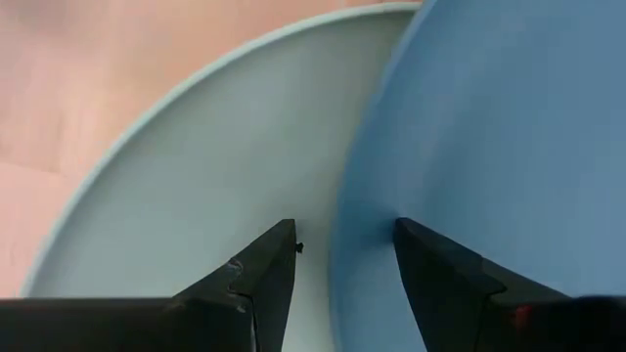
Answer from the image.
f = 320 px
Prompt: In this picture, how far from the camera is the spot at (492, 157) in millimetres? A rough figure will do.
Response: about 114 millimetres

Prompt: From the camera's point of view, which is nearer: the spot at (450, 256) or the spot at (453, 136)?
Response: the spot at (450, 256)

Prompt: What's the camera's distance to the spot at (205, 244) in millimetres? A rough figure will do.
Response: about 116 millimetres

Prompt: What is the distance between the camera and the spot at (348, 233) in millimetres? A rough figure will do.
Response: about 114 millimetres

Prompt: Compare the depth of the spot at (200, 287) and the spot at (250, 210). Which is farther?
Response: the spot at (250, 210)

